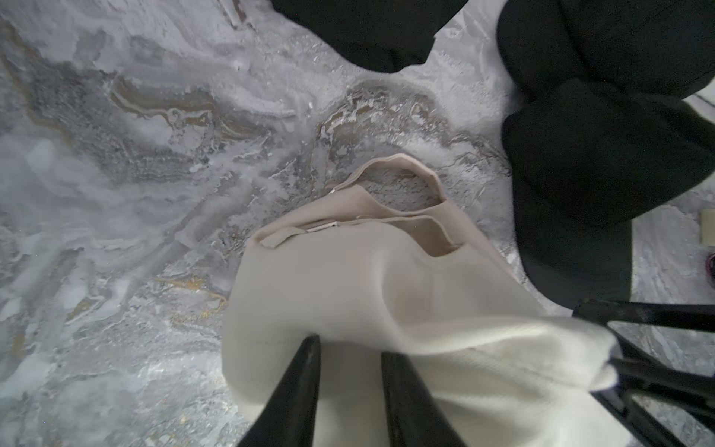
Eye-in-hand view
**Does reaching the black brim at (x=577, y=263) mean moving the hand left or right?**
right

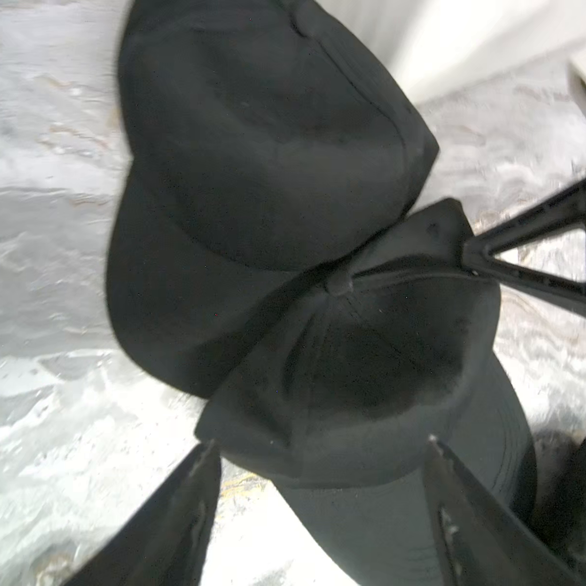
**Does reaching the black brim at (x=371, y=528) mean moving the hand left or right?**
right

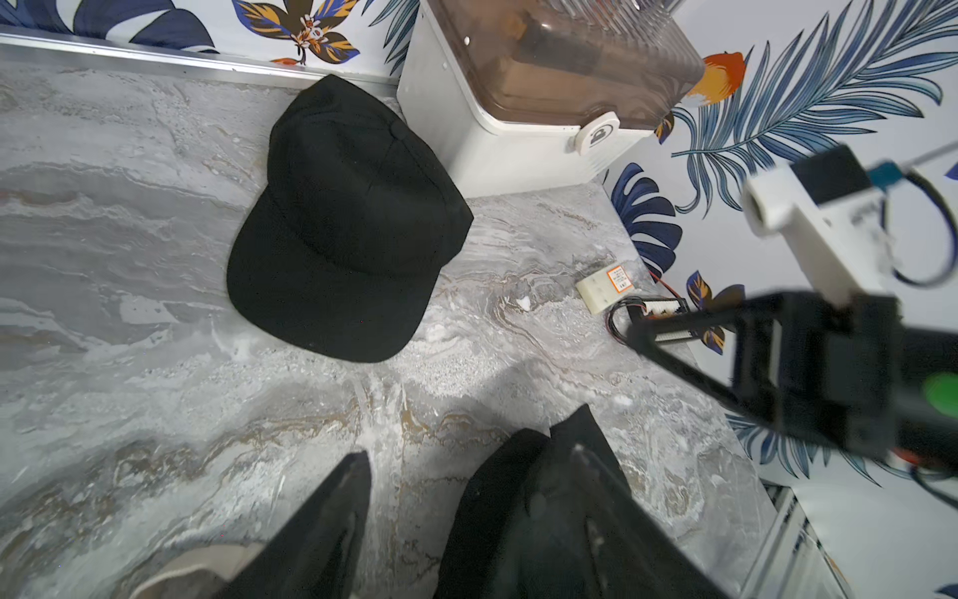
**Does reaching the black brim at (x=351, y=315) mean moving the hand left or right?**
left

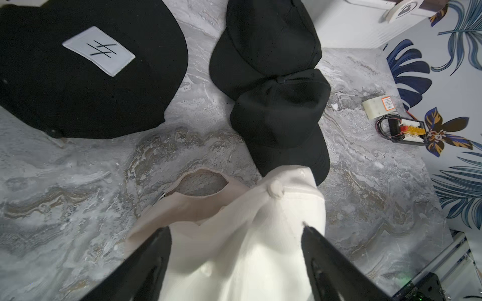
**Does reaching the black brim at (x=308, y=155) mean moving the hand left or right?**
right

